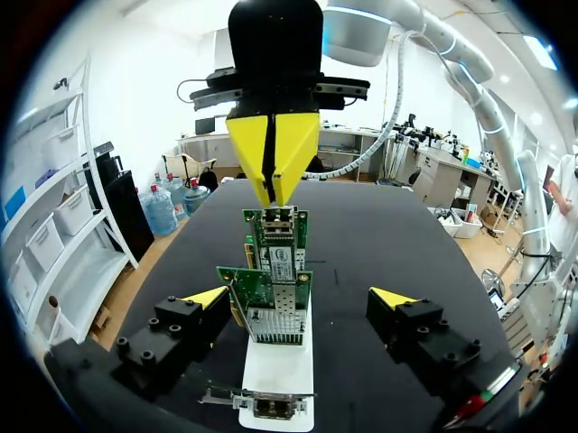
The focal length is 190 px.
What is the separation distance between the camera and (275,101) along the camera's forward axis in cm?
11.1

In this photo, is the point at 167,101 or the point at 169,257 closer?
the point at 169,257

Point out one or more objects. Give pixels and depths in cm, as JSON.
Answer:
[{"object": "white stand", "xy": [275, 370], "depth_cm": 16.6}]

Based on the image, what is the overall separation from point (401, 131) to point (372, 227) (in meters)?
2.034

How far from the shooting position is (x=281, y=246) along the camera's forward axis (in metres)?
0.107

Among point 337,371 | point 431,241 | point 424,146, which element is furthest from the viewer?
point 424,146

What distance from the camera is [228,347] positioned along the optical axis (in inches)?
7.55

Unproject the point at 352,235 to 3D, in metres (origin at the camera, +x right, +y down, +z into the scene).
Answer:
(0.117, 0.033, 0.394)

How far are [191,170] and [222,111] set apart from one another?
148.5 centimetres

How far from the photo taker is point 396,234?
0.397 metres

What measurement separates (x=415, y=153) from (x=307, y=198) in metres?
1.921

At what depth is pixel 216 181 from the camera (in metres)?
1.973

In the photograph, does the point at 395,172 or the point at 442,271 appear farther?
the point at 395,172

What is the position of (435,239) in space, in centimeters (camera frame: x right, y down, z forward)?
(34.1, 4.7, 38.0)

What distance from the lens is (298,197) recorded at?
1.765 feet

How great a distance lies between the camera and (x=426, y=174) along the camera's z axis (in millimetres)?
1592

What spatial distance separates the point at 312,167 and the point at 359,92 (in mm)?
2114

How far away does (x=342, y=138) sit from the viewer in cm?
261.8
